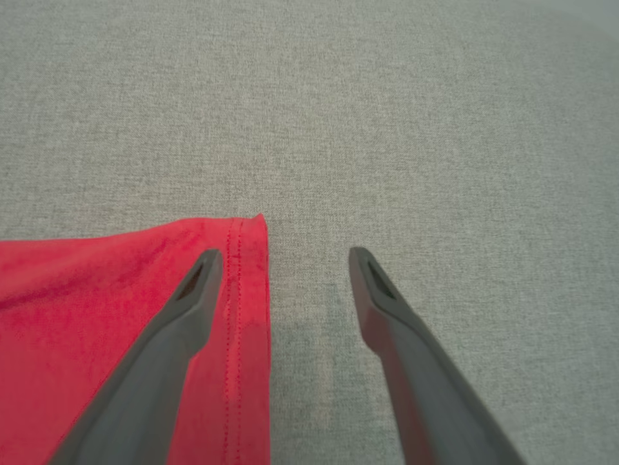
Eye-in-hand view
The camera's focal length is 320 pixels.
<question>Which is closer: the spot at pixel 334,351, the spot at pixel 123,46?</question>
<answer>the spot at pixel 334,351</answer>
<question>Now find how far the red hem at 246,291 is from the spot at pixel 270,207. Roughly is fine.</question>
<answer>around 0.04 m</answer>
